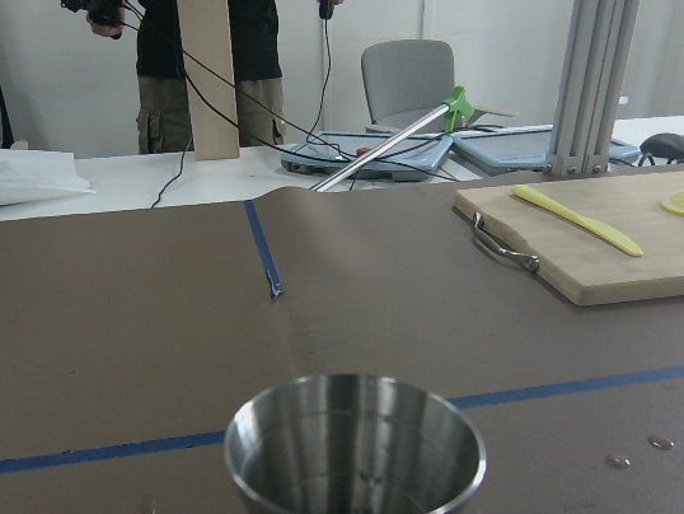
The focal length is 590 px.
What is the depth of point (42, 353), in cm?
40.3
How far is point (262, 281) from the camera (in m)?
0.488
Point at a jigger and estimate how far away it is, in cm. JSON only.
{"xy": [355, 470], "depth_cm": 21.3}
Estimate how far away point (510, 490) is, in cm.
28.2
